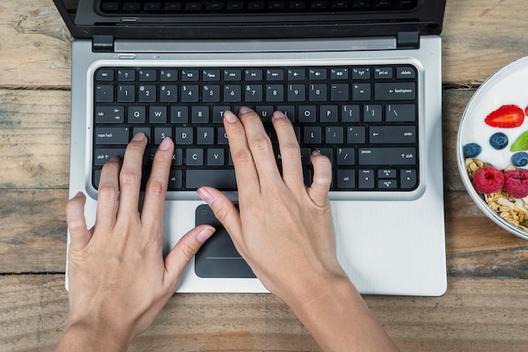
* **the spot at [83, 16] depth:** 75.3 cm
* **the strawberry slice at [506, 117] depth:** 73.9 cm
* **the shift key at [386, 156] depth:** 74.7 cm
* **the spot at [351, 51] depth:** 76.5 cm
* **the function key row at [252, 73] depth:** 76.2 cm
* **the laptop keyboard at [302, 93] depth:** 75.8 cm
